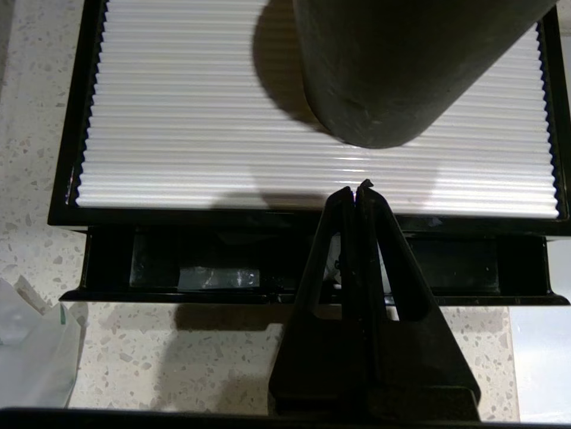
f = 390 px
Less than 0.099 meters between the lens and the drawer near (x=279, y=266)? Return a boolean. false
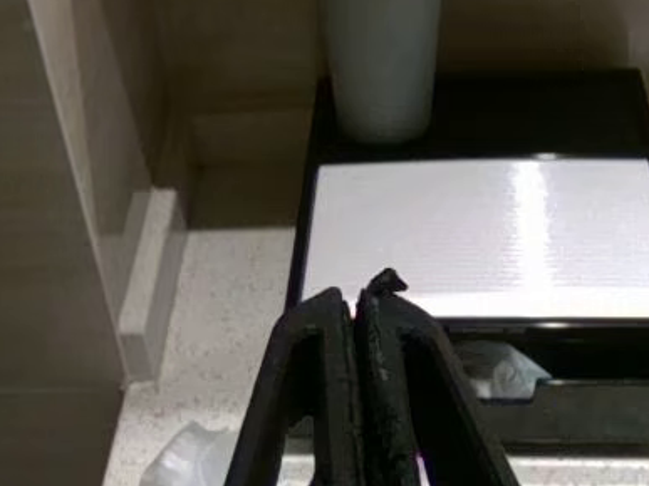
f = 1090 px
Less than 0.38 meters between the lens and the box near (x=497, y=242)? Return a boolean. false
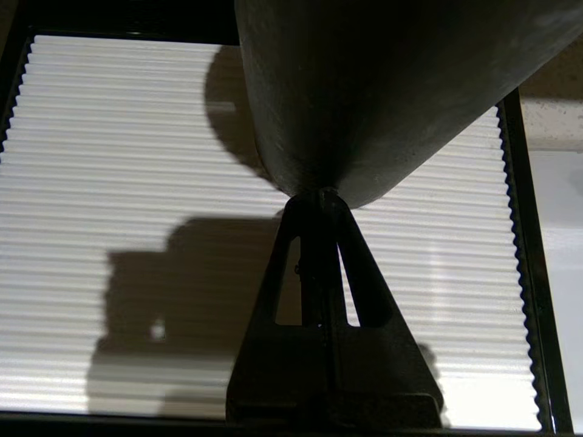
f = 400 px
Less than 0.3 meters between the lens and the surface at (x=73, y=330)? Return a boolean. true
